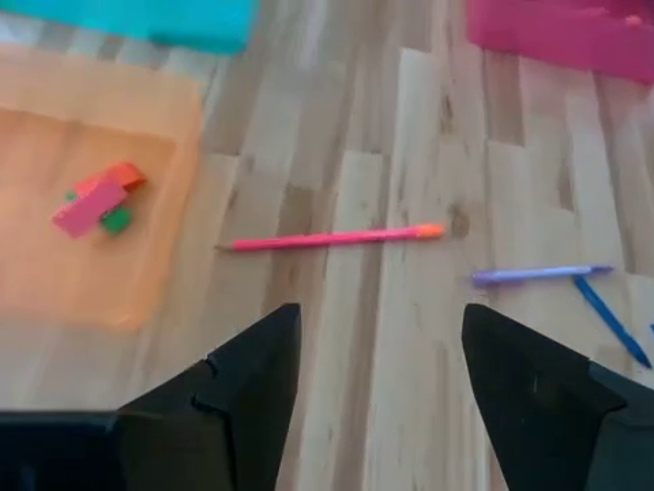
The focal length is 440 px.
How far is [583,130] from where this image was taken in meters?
0.440

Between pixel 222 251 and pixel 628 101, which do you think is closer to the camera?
pixel 222 251

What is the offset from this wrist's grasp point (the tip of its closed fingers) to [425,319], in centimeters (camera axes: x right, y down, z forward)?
(6.1, 3.8, 23.2)

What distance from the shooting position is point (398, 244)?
0.366 m

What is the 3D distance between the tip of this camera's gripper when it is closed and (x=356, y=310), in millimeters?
232

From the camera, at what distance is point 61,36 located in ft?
1.371

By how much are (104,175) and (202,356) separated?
0.159 m

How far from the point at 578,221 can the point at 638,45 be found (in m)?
0.209

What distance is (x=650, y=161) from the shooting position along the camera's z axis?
43.2 cm

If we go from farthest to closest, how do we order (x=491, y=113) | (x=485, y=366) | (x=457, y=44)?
1. (x=457, y=44)
2. (x=491, y=113)
3. (x=485, y=366)

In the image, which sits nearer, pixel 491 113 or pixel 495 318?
pixel 495 318

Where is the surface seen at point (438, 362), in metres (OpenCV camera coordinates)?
(0.084, 0.088, 0.328)

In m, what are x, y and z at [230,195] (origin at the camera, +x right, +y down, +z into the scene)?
(-0.079, -0.041, 0.369)

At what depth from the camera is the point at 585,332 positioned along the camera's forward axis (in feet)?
1.143

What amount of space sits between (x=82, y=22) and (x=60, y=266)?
0.247m

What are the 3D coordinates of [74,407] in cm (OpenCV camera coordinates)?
(-16.4, 10.5, 29.4)

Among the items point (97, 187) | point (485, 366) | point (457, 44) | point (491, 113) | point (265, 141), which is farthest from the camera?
point (457, 44)

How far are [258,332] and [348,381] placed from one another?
24.5cm

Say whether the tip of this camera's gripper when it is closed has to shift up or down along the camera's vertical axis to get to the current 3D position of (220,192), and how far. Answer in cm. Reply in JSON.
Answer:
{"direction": "up", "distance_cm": 6.3}

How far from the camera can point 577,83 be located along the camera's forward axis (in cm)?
46.8

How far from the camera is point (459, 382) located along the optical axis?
1.061ft

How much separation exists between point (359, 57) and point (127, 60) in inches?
8.67

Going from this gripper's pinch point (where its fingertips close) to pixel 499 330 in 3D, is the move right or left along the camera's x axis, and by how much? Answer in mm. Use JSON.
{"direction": "right", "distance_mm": 19}

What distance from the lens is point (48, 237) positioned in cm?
33.8

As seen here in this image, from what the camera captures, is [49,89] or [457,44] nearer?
[49,89]

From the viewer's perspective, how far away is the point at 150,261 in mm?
339

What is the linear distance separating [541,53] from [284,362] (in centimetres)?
51.1
